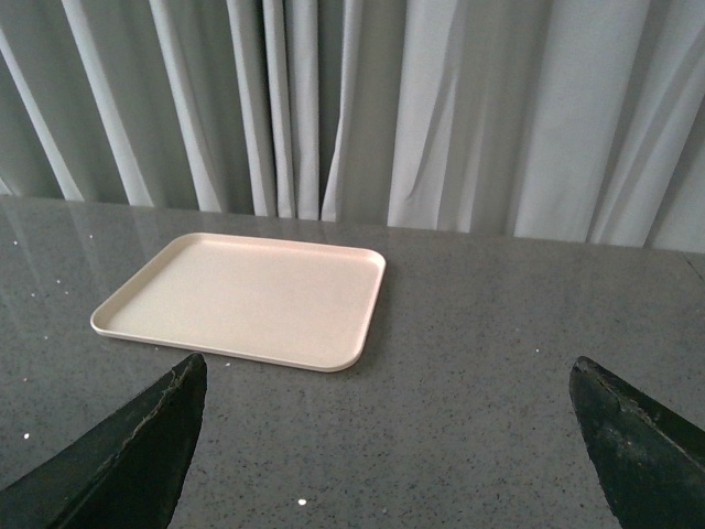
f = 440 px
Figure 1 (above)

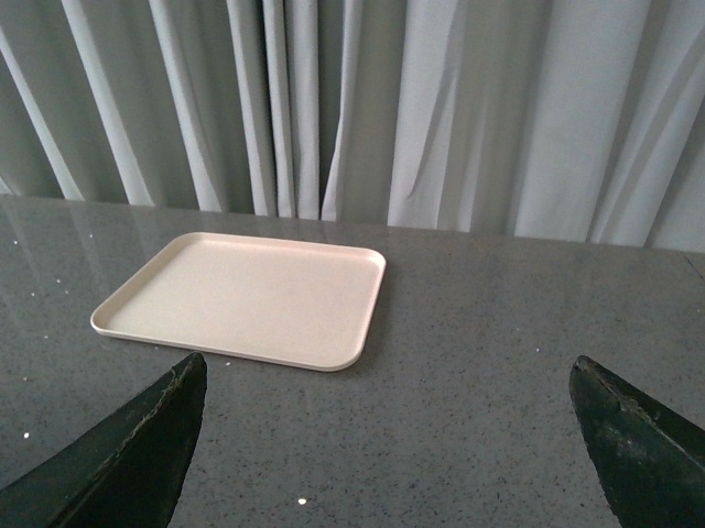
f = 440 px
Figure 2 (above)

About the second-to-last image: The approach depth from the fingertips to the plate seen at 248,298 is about 0.362 meters.
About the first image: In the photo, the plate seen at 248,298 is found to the left of the gripper.
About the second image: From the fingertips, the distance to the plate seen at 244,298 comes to 0.445 meters.
